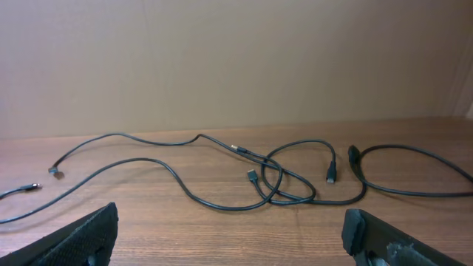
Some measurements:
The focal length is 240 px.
Query: How far should I advance the hand so its fingertips are level with the small plug at [332, 168]? Roughly is fine.
Result: It's 0.28 meters.
Query: How far sideways must you move the gripper to be aligned with the small plug at [332, 168]? Roughly is fine.
Result: Something like 0.17 meters to the right.
